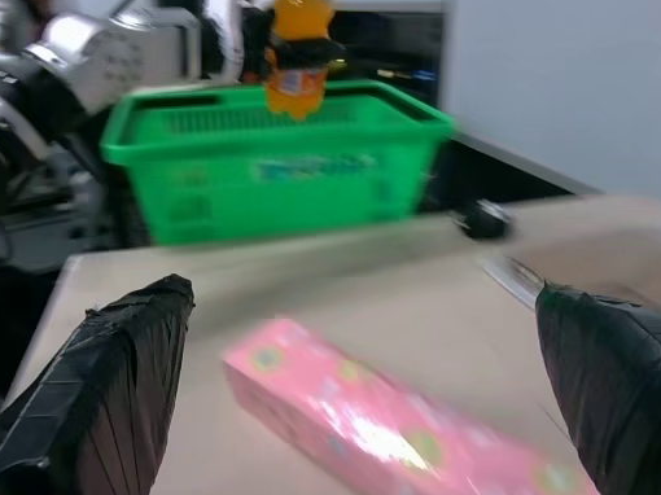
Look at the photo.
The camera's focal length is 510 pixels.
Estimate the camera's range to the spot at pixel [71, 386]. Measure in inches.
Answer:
2.4
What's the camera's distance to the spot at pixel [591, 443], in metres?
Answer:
0.082
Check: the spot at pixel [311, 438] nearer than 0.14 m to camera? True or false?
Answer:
false
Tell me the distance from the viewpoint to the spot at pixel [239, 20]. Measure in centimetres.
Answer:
42.5
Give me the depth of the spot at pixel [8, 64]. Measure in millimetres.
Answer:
341
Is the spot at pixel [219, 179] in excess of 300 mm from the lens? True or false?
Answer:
true
